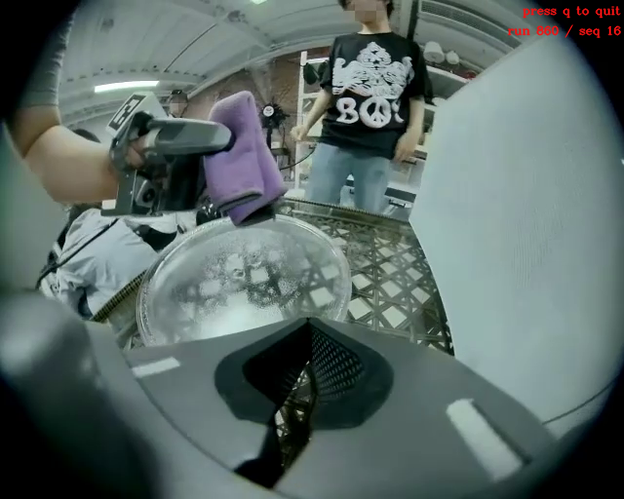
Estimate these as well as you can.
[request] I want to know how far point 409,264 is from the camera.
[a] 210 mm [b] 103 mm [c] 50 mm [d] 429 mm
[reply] [a]
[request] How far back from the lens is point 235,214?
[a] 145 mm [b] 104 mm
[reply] [a]
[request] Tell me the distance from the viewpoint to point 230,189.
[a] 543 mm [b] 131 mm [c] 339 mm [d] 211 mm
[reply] [b]
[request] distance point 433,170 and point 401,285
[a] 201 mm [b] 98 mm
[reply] [a]
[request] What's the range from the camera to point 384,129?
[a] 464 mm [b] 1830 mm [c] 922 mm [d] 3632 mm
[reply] [a]
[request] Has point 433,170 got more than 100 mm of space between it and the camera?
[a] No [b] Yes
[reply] [b]
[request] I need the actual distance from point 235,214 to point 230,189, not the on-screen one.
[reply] 27 mm.
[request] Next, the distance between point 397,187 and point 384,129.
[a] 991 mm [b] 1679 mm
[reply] [a]
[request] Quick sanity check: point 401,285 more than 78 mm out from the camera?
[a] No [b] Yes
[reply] [b]
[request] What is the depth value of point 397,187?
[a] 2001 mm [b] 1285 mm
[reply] [b]
